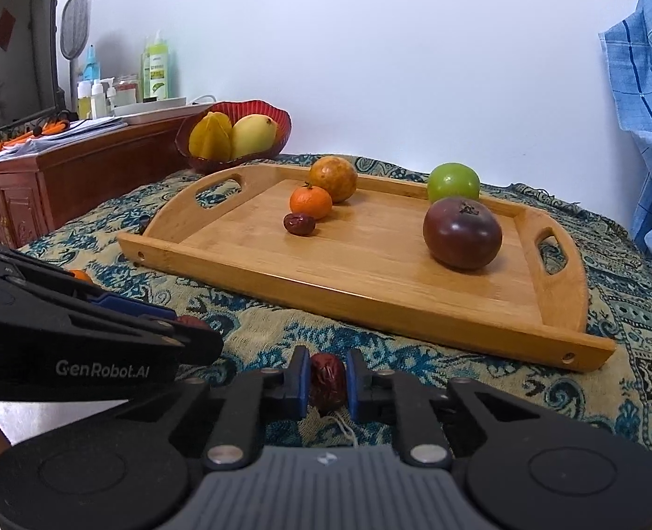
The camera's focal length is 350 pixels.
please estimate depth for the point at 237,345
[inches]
8.0 inches
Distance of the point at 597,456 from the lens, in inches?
1.7 inches
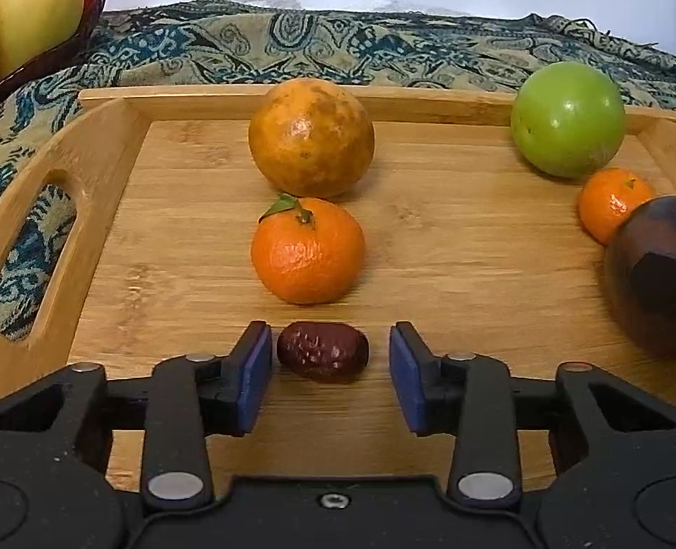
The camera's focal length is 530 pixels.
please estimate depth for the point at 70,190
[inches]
8.3 inches
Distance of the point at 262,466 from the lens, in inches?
6.0 inches
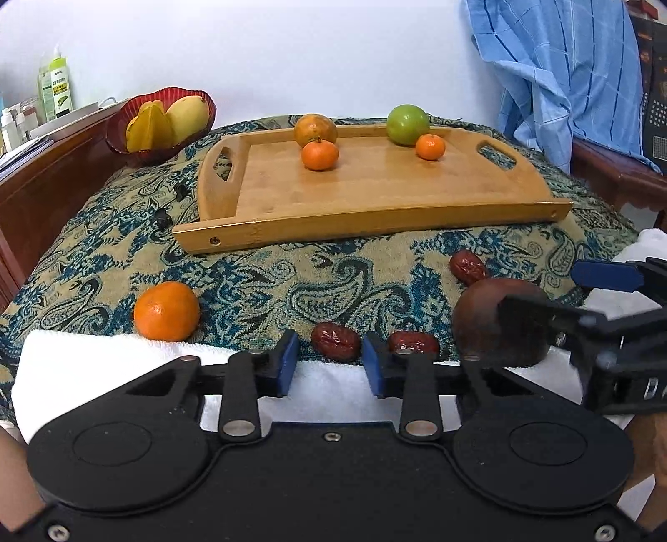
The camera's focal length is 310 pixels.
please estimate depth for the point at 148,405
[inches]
2.4 inches
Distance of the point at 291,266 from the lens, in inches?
8.4 inches
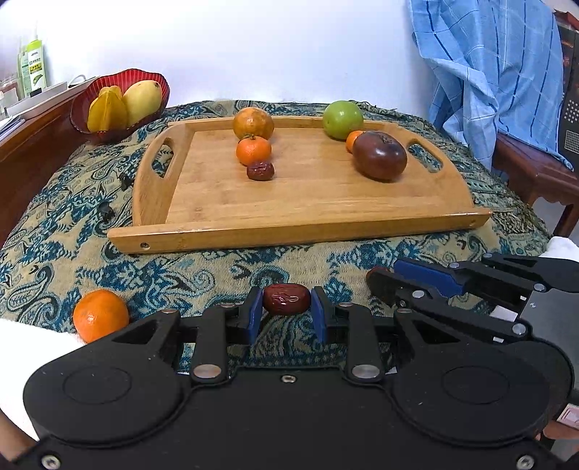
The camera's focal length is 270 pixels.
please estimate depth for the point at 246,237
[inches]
8.1 inches
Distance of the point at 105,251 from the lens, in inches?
8.1 inches
